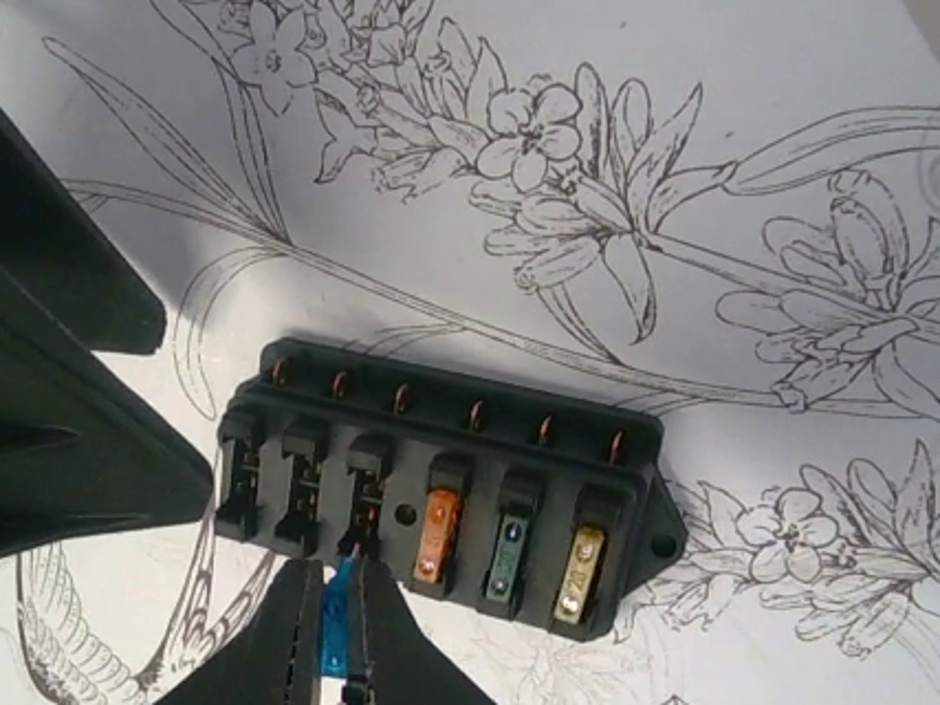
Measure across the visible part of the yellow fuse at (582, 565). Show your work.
Real span ≈ 2.0 cm
Opposite edges: (568, 621), (593, 528)
Span in the image = √((593 − 568)² + (621 − 528)²) = 96 px
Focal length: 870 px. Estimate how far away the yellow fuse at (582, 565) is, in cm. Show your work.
Depth = focal length × real span ÷ span in the image = 870 × 2.0 ÷ 96 = 18.1 cm
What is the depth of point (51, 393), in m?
0.140
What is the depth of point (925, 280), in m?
0.162
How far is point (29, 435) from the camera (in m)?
0.143
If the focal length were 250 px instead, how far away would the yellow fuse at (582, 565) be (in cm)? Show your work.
Depth = focal length × real span ÷ span in the image = 250 × 2.0 ÷ 96 = 5.2 cm
